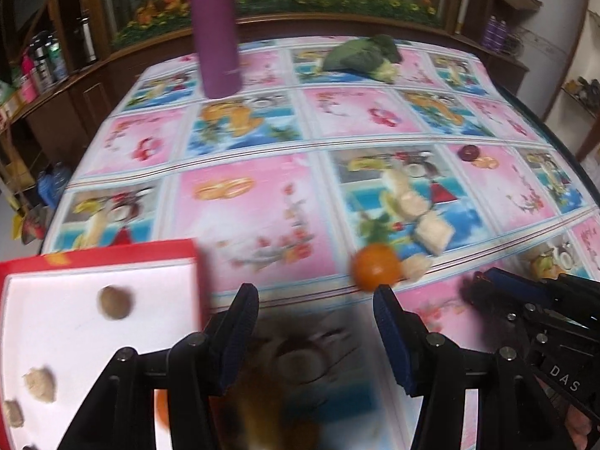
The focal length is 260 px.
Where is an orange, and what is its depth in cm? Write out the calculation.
Pixel: (375, 265)
Edges: (351, 274), (398, 259)
Size in the image = √((398 - 351)² + (274 - 259)²) = 49 px
True size ≈ 3.1 cm
Depth = focal length × true size / size in the image = 260 × 3.1 / 49 = 16.4 cm
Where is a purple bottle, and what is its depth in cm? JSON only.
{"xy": [214, 66], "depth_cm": 28.1}
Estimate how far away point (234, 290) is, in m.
0.162
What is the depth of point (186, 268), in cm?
16.2
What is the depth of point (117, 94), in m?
0.921
